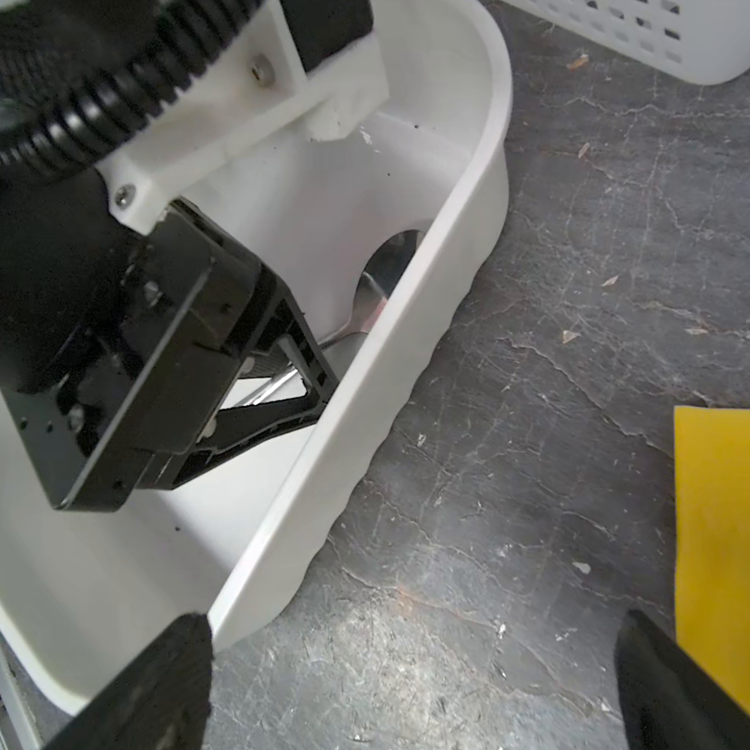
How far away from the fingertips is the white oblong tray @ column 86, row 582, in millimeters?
164
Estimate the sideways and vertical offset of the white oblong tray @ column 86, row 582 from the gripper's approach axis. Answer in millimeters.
124 left / 72 down
